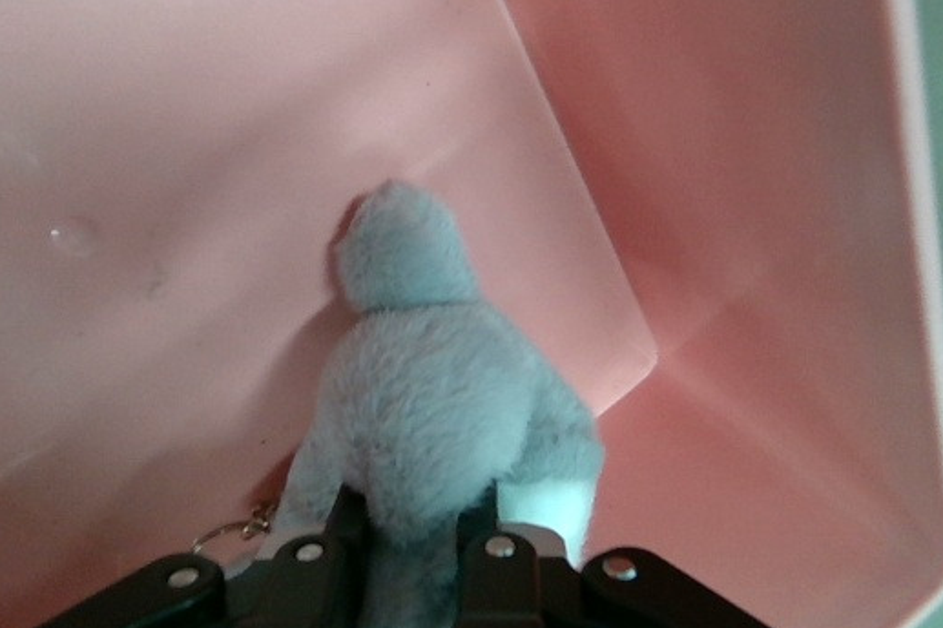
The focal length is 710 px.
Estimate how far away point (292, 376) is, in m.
0.18
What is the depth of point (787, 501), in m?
0.20
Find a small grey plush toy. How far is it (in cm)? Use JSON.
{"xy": [440, 404], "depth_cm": 13.9}
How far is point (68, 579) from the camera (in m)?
0.18
